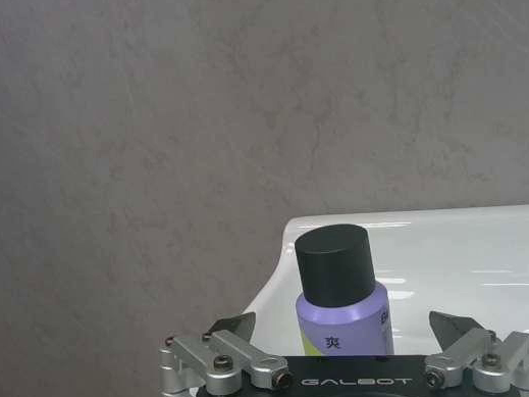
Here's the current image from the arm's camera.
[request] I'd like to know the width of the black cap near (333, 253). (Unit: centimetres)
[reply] 3.2 cm, roughly.
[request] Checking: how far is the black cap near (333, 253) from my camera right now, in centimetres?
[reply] I'd say 16.8 cm.
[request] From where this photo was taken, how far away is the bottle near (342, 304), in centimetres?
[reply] About 17.3 cm.
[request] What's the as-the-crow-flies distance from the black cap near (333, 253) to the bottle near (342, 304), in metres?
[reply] Somewhere around 0.023 m.
